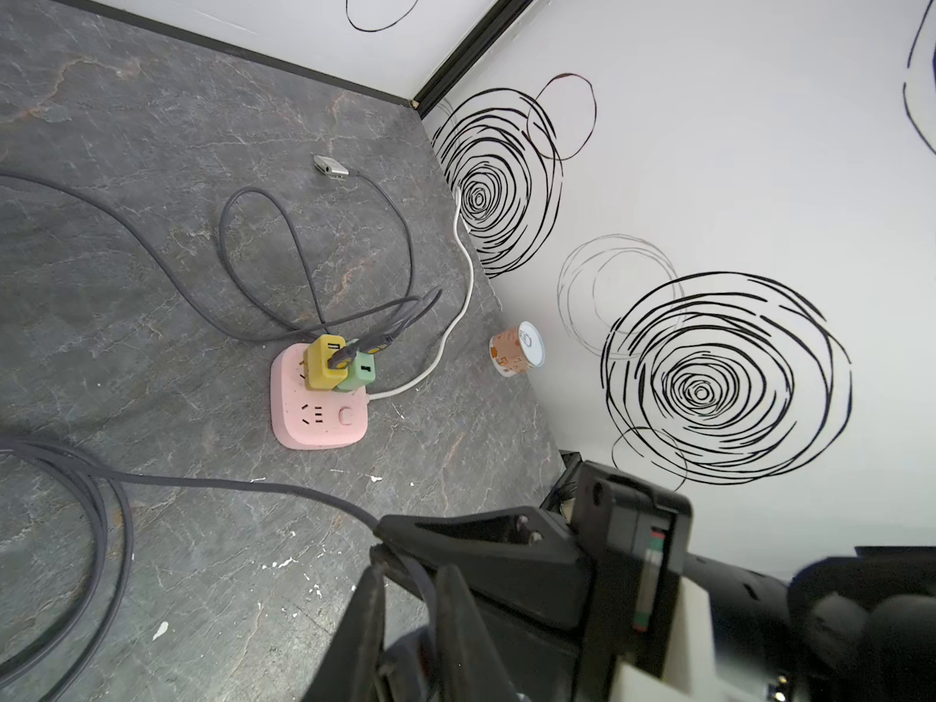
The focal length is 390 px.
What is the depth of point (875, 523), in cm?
54.0
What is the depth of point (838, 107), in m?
0.474
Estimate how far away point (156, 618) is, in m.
0.284
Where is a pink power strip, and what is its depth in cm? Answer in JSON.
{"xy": [316, 420], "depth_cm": 38.3}
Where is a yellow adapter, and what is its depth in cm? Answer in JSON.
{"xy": [324, 376], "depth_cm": 35.6}
